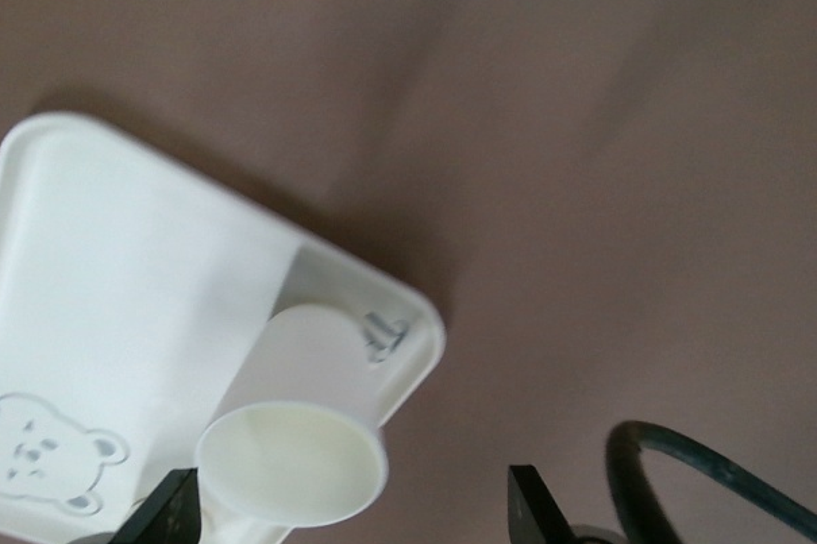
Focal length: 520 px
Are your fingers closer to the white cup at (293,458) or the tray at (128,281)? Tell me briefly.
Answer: Closest is the white cup.
